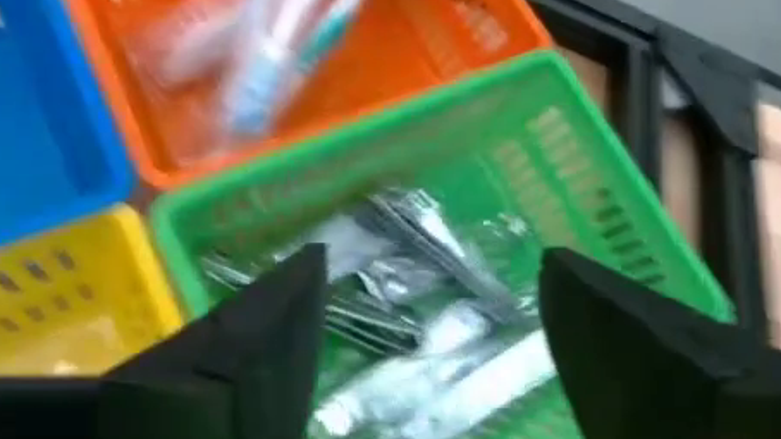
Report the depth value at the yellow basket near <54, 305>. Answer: 15.8 cm
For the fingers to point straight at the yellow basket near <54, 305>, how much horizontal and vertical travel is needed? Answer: 10.3 cm to the left, 3.6 cm down
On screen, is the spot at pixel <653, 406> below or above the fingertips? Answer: below
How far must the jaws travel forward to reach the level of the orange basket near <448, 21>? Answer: 14.7 cm
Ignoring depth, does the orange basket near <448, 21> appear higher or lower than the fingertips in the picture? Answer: higher
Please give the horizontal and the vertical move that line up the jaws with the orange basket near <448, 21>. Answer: 2.0 cm to the right, 3.1 cm up
